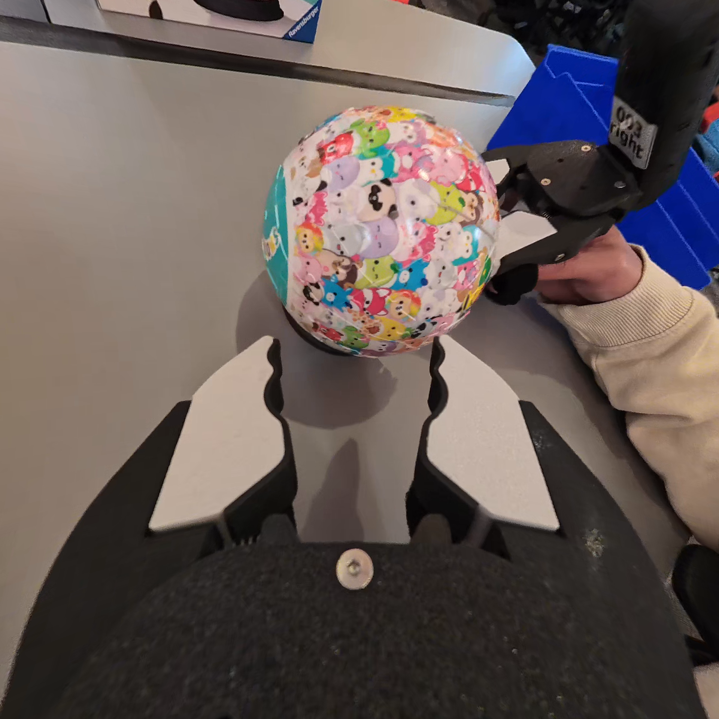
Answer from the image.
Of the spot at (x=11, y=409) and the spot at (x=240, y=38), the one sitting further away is the spot at (x=240, y=38).
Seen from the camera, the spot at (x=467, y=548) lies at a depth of 5.1 cm.
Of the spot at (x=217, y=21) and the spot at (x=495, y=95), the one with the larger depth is the spot at (x=495, y=95).
